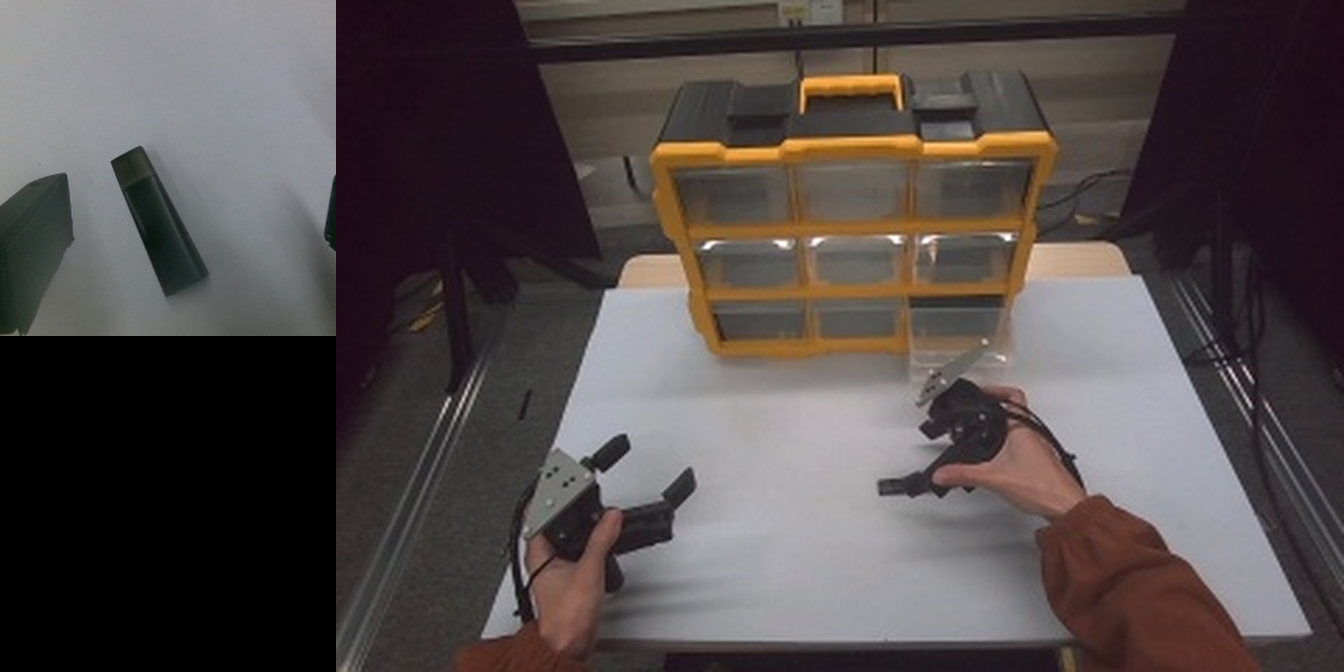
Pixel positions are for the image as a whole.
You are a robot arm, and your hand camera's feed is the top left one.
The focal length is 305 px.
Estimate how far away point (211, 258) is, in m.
0.120
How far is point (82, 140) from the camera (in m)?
0.148
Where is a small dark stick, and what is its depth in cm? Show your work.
Pixel: (158, 219)
Endpoints: (127, 152), (187, 286)
Size in the image = sqrt((187 - 127)**2 + (286 - 152)**2) = 147 px
True size ~ 6.0 cm
Depth = focal length * true size / size in the image = 305 * 6.0 / 147 = 12.4 cm
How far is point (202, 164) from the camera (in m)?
0.133
